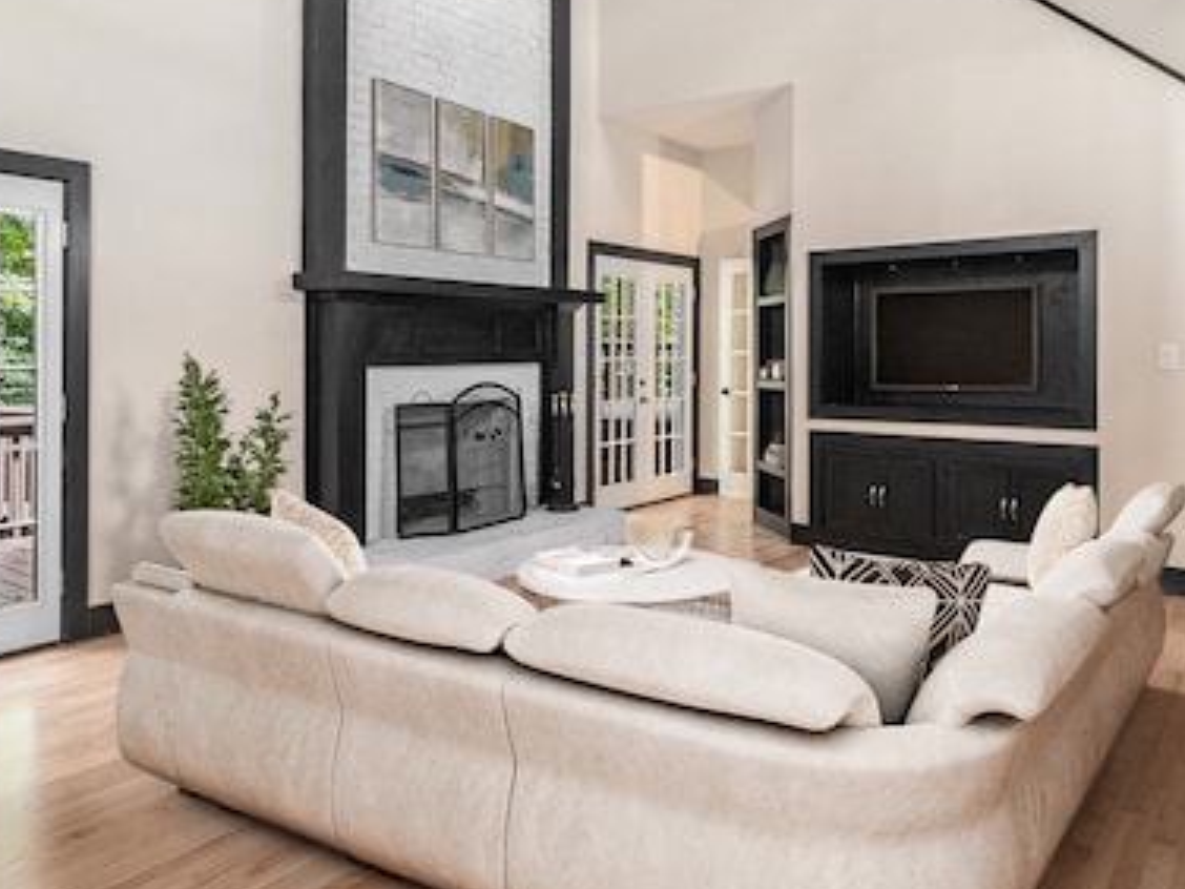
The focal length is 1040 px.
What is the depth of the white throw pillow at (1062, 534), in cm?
323.4
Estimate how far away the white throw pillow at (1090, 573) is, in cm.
264.9
